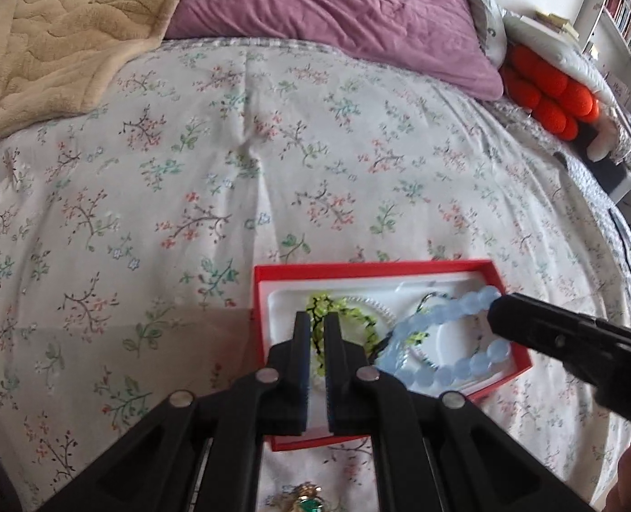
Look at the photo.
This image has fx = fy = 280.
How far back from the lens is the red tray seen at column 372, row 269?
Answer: Looks like 16.4 centimetres.
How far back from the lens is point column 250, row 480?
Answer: Looks like 4.4 centimetres.
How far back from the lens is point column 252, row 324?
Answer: Looks like 17.7 centimetres.
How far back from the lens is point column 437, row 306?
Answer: Looks like 15.4 centimetres.
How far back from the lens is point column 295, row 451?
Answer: Looks like 14.1 centimetres.
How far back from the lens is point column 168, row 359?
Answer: Looks like 14.6 centimetres.
